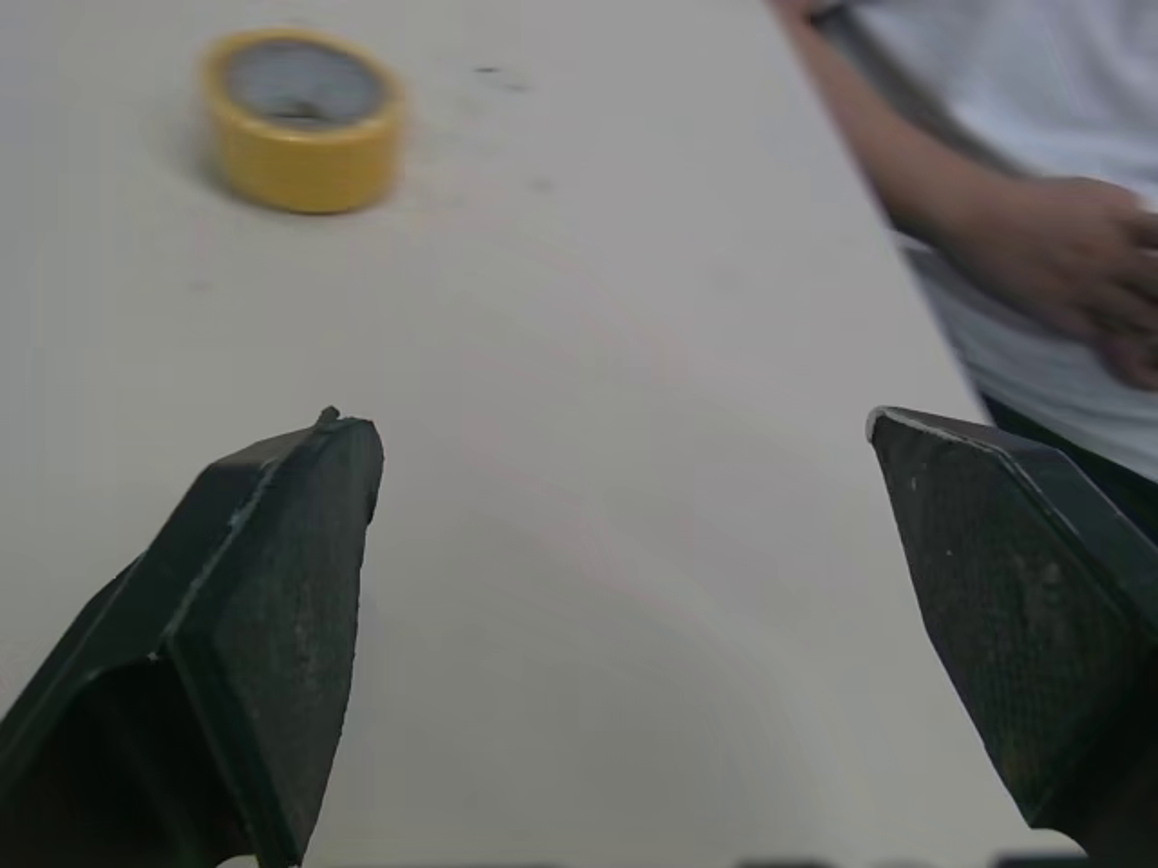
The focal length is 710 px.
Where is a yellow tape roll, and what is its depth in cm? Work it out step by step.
Pixel: (308, 113)
Edge pixels: (212, 121), (404, 121)
Size in pixels = 404 - 212 = 192 px
Actual size ≈ 4.6 cm
Distance = focal length · actual size / size in pixels = 710 · 4.6 / 192 = 17.0 cm
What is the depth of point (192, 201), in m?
0.179
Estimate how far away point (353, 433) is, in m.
0.092
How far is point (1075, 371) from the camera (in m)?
0.512
